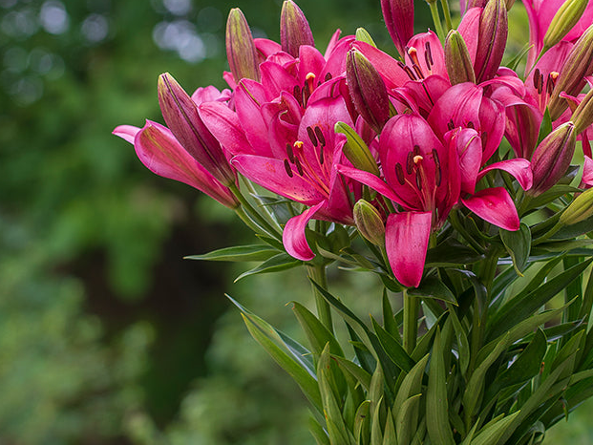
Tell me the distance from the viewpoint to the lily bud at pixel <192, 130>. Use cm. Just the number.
113.1
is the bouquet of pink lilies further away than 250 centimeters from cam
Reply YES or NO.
NO
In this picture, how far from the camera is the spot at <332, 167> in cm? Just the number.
108.1
